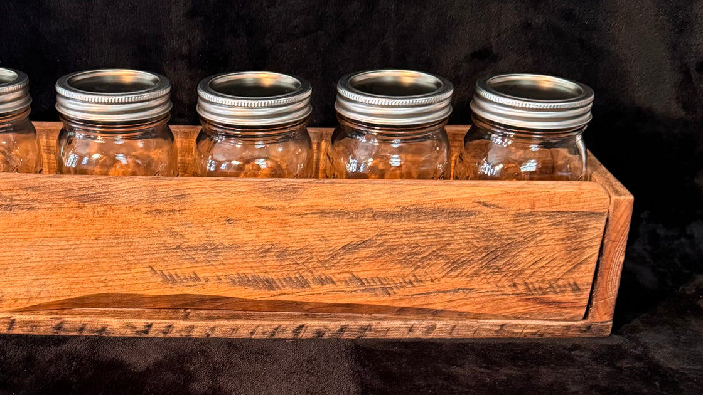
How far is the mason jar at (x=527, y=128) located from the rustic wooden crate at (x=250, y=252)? 19 centimetres
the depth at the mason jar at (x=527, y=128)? 73 centimetres
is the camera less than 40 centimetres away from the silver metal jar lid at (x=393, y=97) no
